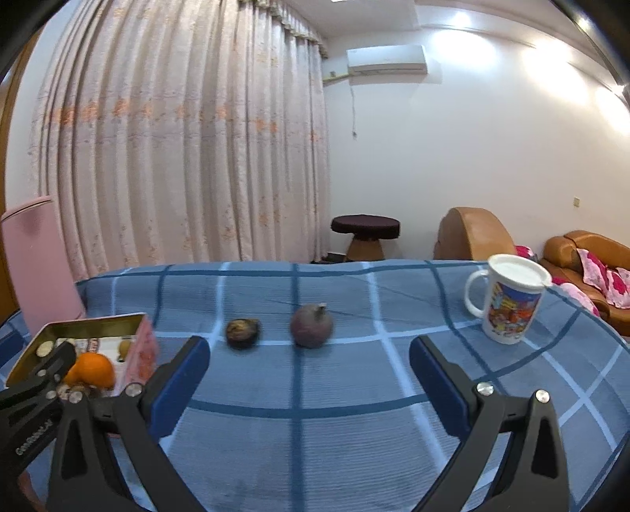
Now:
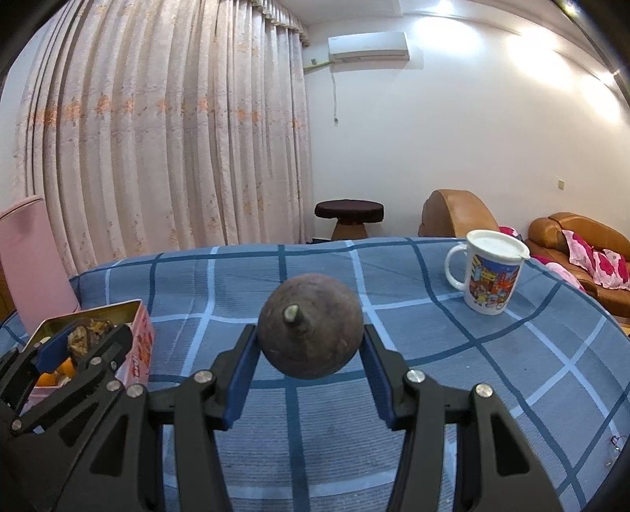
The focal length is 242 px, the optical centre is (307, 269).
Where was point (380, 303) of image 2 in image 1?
[396, 331]
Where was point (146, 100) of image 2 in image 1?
[164, 105]
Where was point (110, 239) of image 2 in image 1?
[122, 243]
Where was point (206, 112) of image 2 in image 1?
[224, 120]
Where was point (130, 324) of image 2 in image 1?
[133, 338]
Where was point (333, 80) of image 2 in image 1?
[352, 93]
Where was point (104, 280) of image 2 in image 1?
[111, 288]
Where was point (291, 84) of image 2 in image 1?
[310, 96]
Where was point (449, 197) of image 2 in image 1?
[466, 215]
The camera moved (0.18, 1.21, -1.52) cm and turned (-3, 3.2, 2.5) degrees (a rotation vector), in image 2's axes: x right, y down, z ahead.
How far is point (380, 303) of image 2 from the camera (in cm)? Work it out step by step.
In image 1: (396, 331)
Lens distortion: too large to triangulate
Depth by eye ≈ 31.2 cm
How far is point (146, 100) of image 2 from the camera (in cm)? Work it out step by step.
In image 1: (164, 105)
Lens distortion: too large to triangulate
Depth by eye ≈ 77.1 cm
